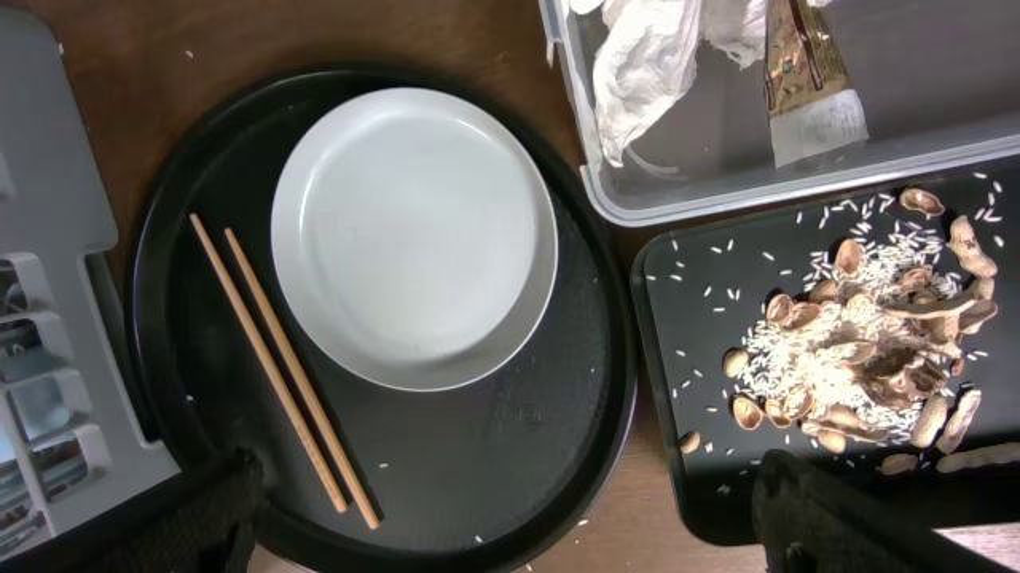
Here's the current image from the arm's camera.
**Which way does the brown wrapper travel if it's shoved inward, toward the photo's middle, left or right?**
Left.

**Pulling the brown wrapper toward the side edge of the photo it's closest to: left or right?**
Right.

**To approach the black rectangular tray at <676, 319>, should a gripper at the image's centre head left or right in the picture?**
Right.

